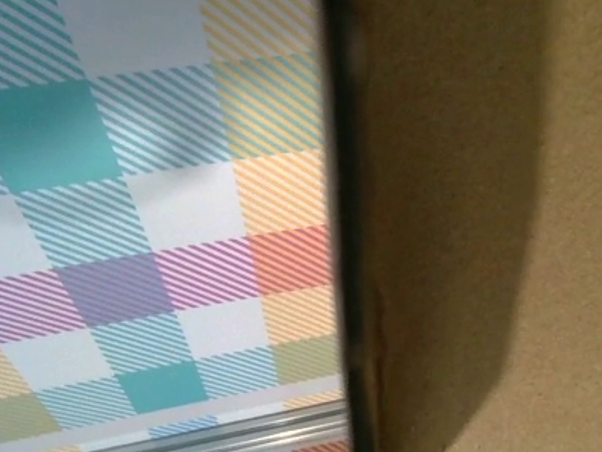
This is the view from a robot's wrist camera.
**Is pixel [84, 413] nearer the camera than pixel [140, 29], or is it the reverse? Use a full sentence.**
In the depth comparison of pixel [84, 413] and pixel [140, 29], the closer one is pixel [140, 29].

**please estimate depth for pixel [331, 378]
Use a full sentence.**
Relative to the camera, pixel [331, 378] sits at a depth of 75.8 centimeters.

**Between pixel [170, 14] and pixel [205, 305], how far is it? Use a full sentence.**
The direct distance between pixel [205, 305] and pixel [170, 14] works out to 30.2 centimeters.

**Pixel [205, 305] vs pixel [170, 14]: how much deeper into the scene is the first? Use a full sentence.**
The front-to-back separation from pixel [170, 14] back to pixel [205, 305] is 20.2 centimeters.

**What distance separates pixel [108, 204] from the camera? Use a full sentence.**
The distance between the lens and pixel [108, 204] is 52.3 centimeters.

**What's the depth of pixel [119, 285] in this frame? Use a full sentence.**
The z-distance from the camera to pixel [119, 285] is 58.9 centimeters.

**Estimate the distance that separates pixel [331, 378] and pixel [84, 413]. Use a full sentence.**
As the crow flies, pixel [331, 378] to pixel [84, 413] is 29.9 centimeters.

